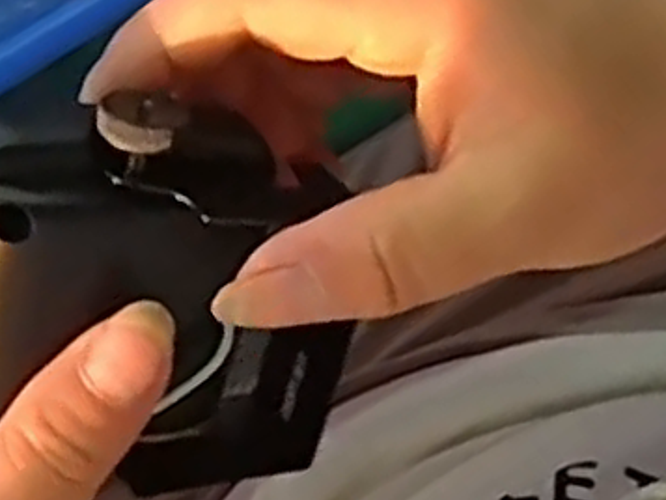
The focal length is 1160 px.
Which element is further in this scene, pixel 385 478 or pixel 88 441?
pixel 385 478

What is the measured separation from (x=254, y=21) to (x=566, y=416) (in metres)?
0.21

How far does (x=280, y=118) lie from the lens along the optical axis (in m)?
0.25

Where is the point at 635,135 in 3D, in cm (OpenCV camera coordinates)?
(5.2, -2.0, 21.2)

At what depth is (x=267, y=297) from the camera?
204 millimetres

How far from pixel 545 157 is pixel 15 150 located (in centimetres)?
9.2

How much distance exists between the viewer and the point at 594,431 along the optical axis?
363 mm

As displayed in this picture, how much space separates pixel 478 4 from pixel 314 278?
0.06 m

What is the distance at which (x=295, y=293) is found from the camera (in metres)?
0.20

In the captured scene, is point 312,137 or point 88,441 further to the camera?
point 312,137

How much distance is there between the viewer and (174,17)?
0.681 ft

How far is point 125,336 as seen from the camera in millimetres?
203

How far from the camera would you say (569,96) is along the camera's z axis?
0.20 meters

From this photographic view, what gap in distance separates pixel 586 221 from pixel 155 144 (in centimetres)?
7.6

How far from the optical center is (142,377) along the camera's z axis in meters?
0.20

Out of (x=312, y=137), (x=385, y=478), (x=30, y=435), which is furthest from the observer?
(x=385, y=478)

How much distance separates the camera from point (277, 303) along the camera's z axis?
0.20 meters

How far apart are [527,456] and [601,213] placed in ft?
0.58

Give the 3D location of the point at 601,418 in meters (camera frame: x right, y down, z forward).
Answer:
(0.078, 0.049, 0.364)

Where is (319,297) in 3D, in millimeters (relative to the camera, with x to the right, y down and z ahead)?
(-3, 8, 205)

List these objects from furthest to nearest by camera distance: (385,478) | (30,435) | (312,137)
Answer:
1. (385,478)
2. (312,137)
3. (30,435)

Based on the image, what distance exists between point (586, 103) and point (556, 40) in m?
0.01
